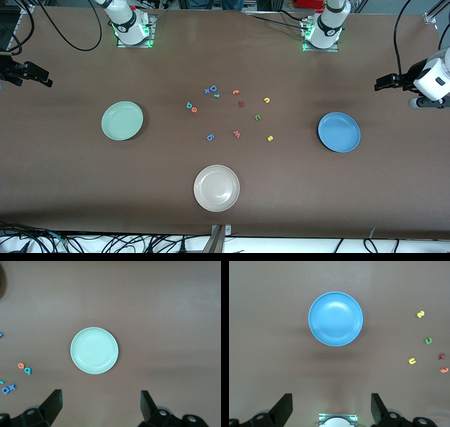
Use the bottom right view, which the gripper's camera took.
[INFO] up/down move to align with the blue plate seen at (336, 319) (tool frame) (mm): 130 up
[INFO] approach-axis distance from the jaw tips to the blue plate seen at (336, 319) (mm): 351
